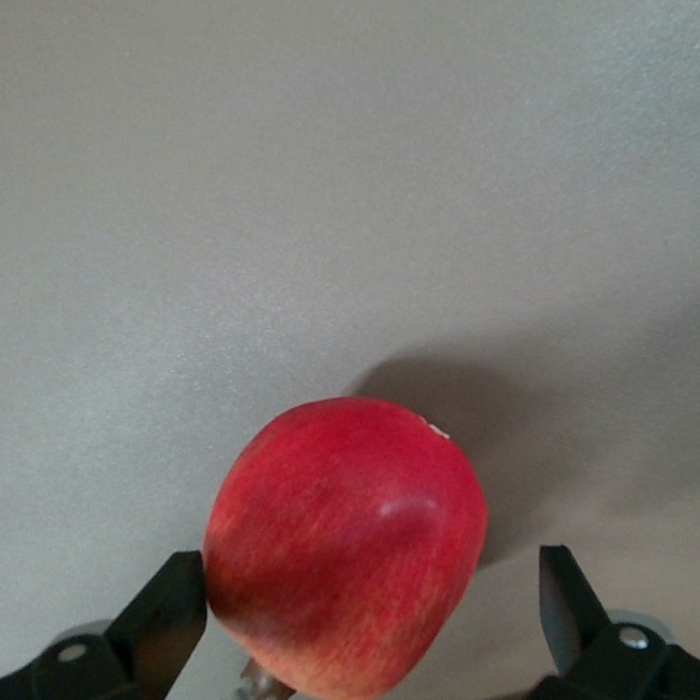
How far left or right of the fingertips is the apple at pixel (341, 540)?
left: 0.5 cm

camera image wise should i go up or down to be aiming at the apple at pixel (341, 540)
up

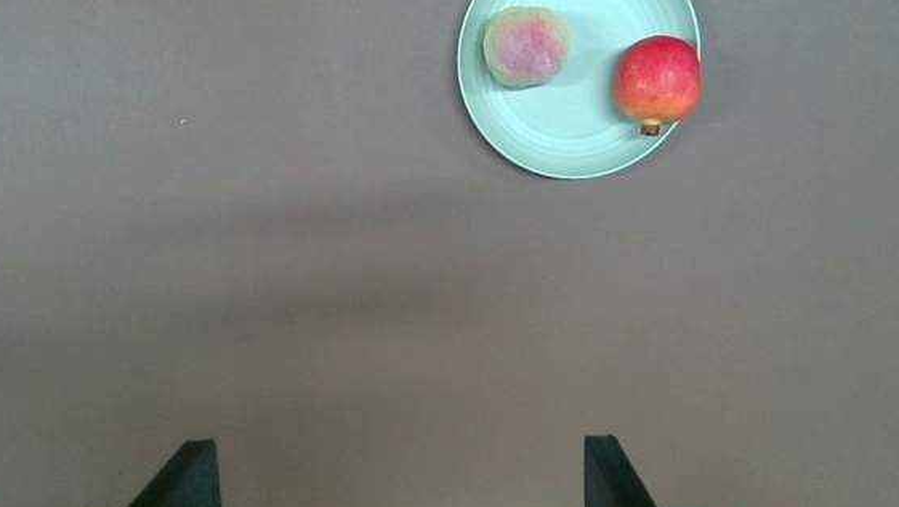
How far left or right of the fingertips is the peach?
right: 8.8 cm

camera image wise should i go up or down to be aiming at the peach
up

